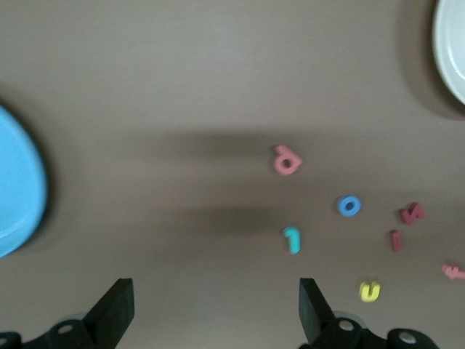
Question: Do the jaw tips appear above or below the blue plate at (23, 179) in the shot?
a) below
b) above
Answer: a

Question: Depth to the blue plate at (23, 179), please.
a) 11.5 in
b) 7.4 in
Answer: a

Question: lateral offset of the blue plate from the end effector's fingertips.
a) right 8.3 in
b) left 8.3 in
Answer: b

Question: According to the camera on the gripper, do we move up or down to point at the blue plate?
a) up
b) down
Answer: a

